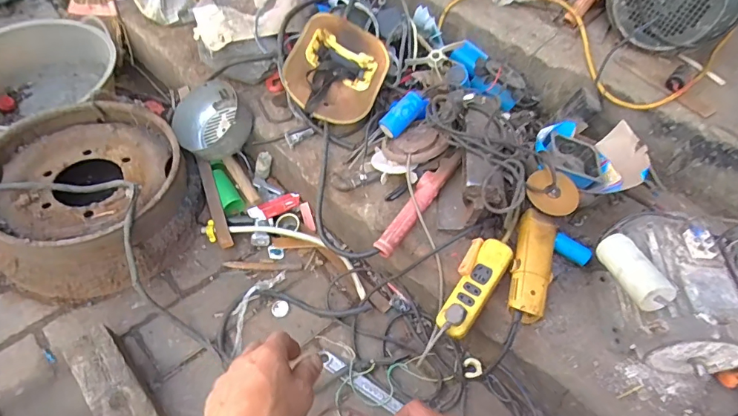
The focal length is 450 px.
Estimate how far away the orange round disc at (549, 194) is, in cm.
84.7
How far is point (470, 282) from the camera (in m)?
0.798
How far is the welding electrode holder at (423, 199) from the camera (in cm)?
90.6
